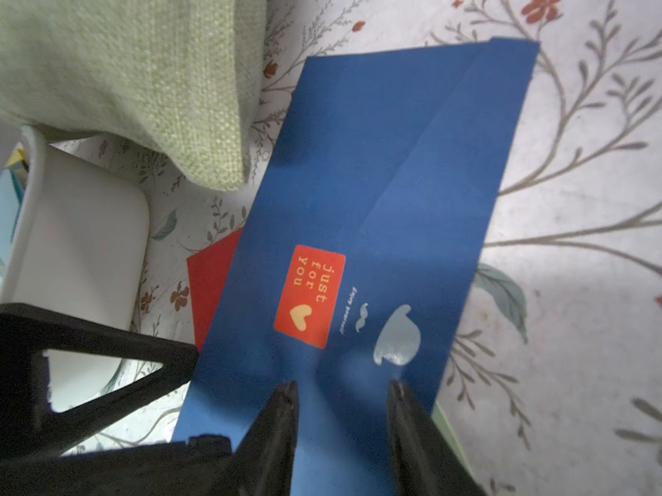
Input: If the image were cropped to keep only x < width / 2, would the part of the white storage box at (85, 240) be cut out?
Output: No
Input: In an upside-down mirrored copy of this picture, flipped only top to bottom, which half holds the part of the white storage box at (85, 240): left or right?
Output: Left
